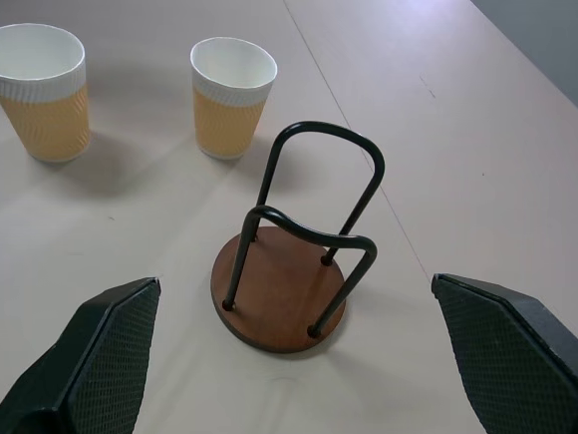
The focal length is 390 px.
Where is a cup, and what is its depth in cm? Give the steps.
Pixel: (34, 65)
Opposite edges: (4, 110), (84, 63)
Apparent size = √((84 − 4)² + (110 − 63)²) = 93 px
Actual size ≈ 6.8 cm
Depth = focal length × actual size ÷ apparent size = 390 × 6.8 ÷ 93 = 28.5 cm
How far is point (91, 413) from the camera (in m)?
0.06
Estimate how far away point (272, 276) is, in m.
0.30
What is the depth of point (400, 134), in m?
0.45
